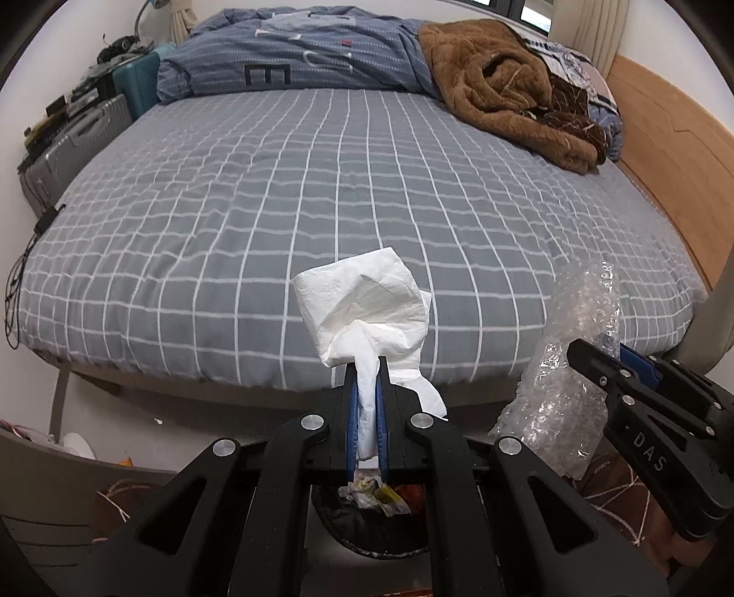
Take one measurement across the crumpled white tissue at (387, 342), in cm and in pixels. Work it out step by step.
Real size ≈ 4.6 cm
Edge pixels: (330, 367), (428, 326)
Size in the image = √((428 − 330)² + (367 − 326)²) = 106 px
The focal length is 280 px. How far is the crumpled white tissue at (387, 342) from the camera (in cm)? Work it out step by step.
Distance from the camera = focal length × real size / size in the image = 280 × 4.6 / 106 = 12.2 cm
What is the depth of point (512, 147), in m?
0.59
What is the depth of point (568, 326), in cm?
14.7
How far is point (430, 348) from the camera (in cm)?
26.4
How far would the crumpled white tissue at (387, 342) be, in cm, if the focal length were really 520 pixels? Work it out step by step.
Distance from the camera = focal length × real size / size in the image = 520 × 4.6 / 106 = 22.6 cm
